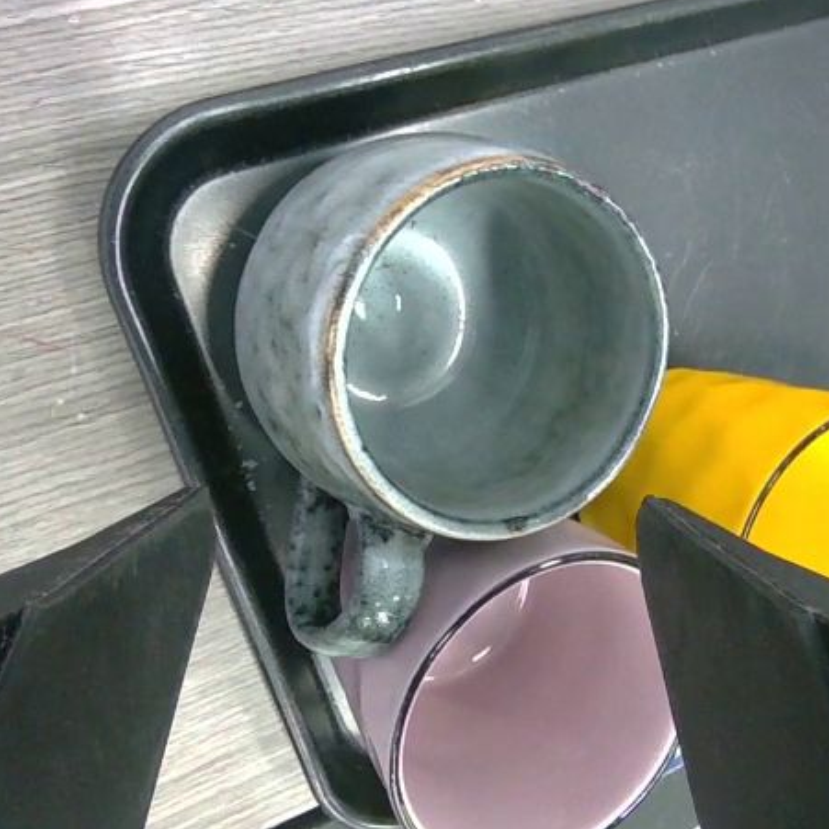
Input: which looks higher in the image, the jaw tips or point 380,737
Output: The jaw tips.
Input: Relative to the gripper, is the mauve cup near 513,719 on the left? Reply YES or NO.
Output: NO.
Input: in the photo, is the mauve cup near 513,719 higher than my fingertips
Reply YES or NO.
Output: NO.
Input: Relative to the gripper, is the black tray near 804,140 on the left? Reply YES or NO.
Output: NO.
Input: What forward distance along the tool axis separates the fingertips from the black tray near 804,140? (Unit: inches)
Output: 7.0
